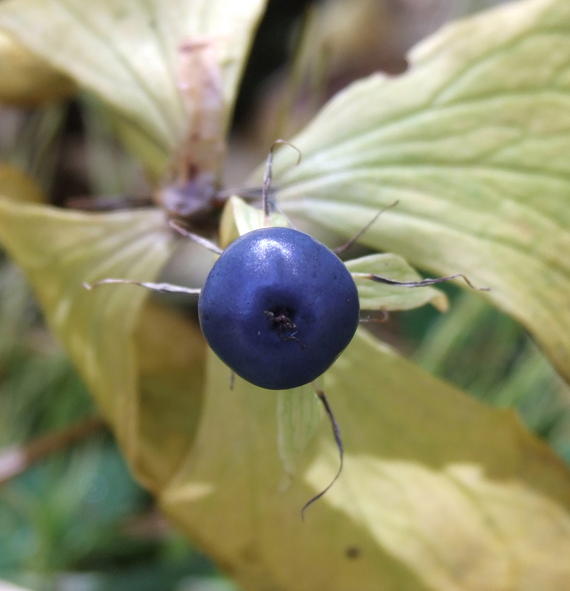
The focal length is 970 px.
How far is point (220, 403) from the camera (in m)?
0.092
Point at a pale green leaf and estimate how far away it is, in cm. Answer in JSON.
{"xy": [392, 292], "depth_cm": 7.1}
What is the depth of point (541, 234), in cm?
8.6
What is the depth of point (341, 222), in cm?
9.0
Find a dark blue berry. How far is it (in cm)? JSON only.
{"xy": [278, 308], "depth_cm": 6.2}
